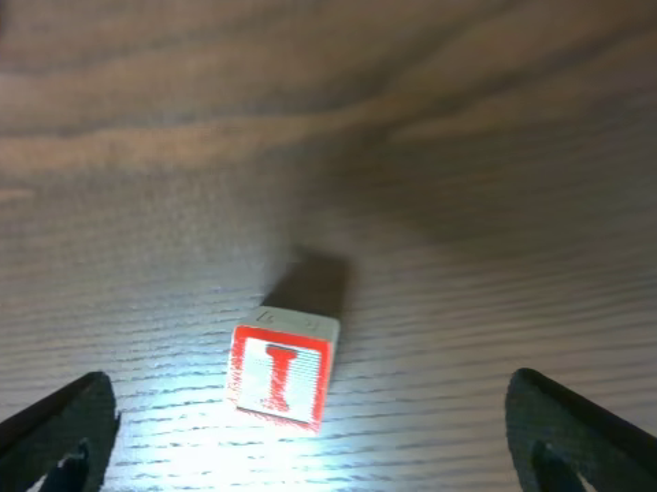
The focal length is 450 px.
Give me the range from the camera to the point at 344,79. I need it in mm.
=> 156 millimetres
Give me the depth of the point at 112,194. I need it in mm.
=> 165 millimetres
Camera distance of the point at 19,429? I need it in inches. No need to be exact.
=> 3 inches
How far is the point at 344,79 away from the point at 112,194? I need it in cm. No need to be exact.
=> 10 centimetres
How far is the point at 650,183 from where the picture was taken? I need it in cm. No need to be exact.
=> 15 centimetres
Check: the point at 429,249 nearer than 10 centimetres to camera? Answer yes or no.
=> no
